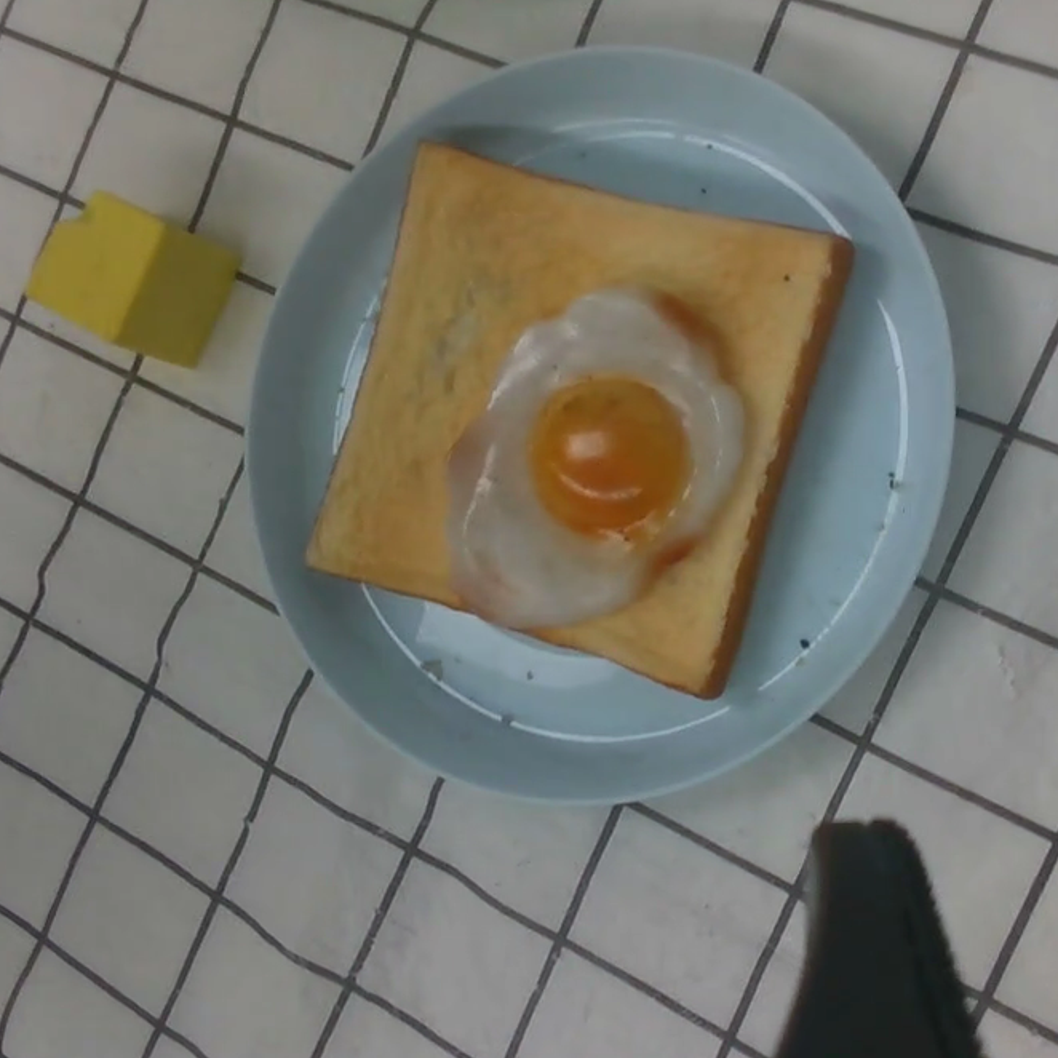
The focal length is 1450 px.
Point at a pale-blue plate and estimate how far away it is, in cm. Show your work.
Location: (657, 125)
Edge pixels: (523, 795), (680, 54)
Size in the image = √((680 − 523)² + (795 − 54)²) = 757 px
Physical size ≈ 18.6 cm
Depth = focal length × physical size / size in the image = 1450 × 18.6 / 757 = 35.6 cm
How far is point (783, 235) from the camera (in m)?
0.342
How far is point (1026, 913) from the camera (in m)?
0.327
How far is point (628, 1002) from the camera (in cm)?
35.8
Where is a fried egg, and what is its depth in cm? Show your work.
Location: (593, 461)
Edge pixels: (473, 611), (689, 336)
Size in the image = √((689 − 473)² + (611 − 336)²) = 350 px
Physical size ≈ 8.5 cm
Depth = focal length × physical size / size in the image = 1450 × 8.5 / 350 = 35.2 cm
